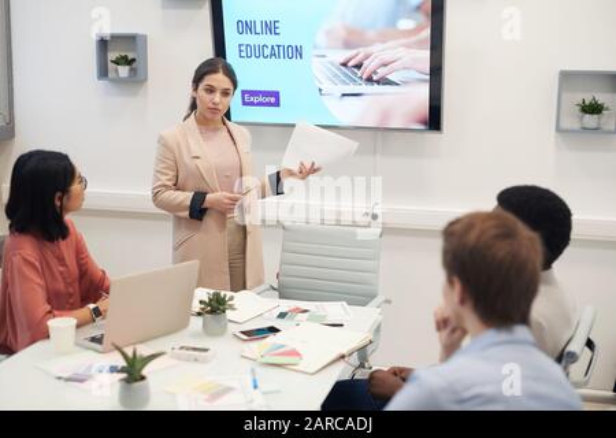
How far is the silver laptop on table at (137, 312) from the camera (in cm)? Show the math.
Edges: (78, 332), (193, 302)
Physical size ≈ 37.2 cm
Size in pixels = √((193 − 78)² + (332 − 302)²) = 119 px
Focal length ≈ 740 px
Depth = focal length × physical size / size in pixels = 740 × 37.2 / 119 = 231.3 cm
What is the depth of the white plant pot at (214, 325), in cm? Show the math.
Edges: (202, 325), (227, 325)
Physical size ≈ 8.4 cm
Size in pixels = 227 − 202 = 25 px
Depth = focal length × physical size / size in pixels = 740 × 8.4 / 25 = 248.6 cm
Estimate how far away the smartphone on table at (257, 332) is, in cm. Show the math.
Edges: (235, 336), (280, 329)
Physical size ≈ 15.3 cm
Size in pixels = √((280 − 235)² + (336 − 329)²) = 46 px
Depth = focal length × physical size / size in pixels = 740 × 15.3 / 46 = 246.1 cm
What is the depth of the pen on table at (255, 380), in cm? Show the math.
Edges: (252, 368), (256, 390)
Physical size ≈ 6.2 cm
Size in pixels = √((256 − 252)² + (390 − 368)²) = 22 px
Depth = focal length × physical size / size in pixels = 740 × 6.2 / 22 = 208.5 cm
